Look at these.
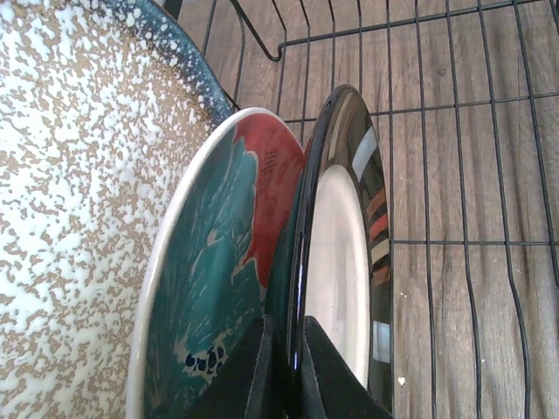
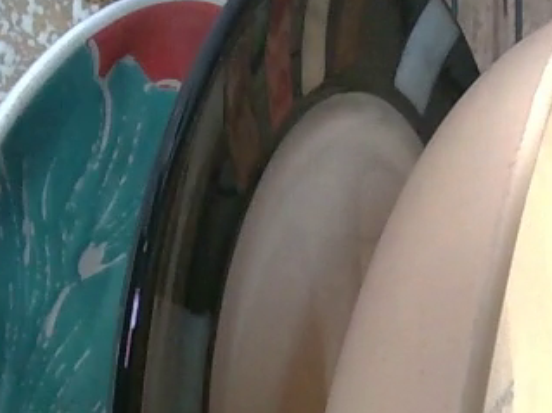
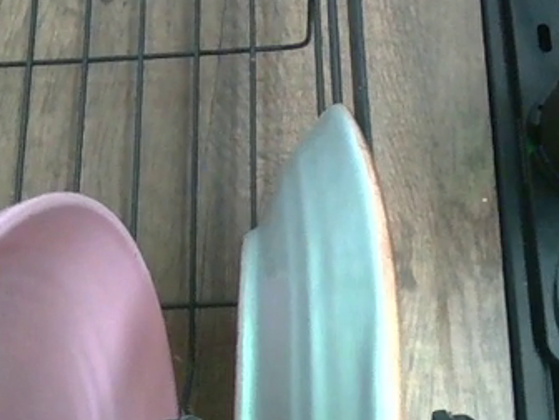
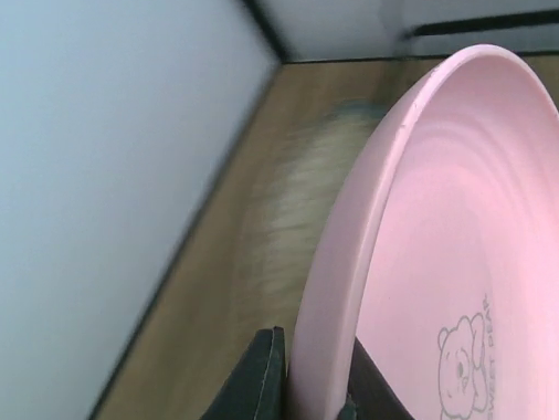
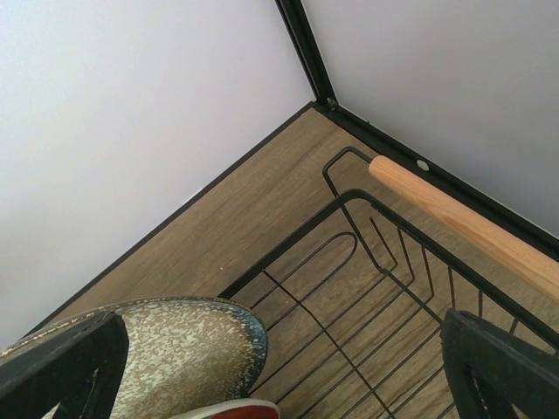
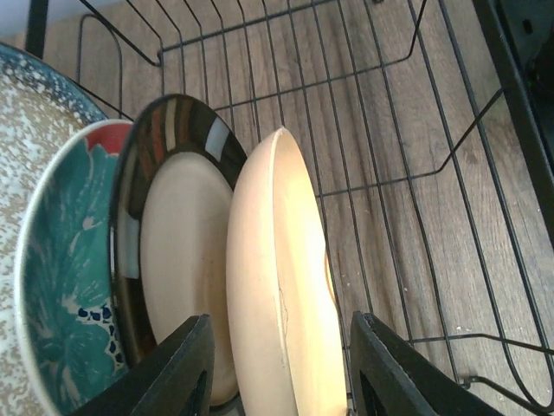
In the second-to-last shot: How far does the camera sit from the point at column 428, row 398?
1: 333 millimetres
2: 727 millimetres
1
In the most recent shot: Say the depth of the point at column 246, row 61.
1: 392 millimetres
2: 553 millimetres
1
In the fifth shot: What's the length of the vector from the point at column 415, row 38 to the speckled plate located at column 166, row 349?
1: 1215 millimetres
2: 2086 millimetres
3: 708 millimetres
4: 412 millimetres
4
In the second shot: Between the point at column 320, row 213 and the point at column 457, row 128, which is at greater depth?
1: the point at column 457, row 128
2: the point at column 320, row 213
2
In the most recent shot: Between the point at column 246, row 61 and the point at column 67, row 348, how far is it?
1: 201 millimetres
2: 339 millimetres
2
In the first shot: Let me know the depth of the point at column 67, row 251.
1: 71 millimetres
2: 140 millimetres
2
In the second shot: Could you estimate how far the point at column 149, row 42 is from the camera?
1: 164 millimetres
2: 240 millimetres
1
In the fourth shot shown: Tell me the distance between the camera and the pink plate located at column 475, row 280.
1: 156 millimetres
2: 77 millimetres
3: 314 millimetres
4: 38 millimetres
1
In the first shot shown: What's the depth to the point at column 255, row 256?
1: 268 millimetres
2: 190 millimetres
2
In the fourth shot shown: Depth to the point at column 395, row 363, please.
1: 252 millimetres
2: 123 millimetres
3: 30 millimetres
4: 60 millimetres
2
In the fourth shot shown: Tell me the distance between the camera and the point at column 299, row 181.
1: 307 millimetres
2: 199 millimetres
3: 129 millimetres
1
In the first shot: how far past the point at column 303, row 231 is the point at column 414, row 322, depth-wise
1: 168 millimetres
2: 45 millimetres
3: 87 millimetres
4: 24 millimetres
1
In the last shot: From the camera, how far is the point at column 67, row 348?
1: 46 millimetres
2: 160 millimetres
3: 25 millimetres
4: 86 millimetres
2
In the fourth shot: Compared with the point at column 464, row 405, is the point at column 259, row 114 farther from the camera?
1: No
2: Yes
2
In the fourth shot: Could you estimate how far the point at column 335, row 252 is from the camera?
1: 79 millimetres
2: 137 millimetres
1
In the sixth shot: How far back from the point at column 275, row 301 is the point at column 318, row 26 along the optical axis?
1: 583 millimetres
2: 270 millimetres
2
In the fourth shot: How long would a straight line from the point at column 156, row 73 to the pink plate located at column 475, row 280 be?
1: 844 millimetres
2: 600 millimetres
2
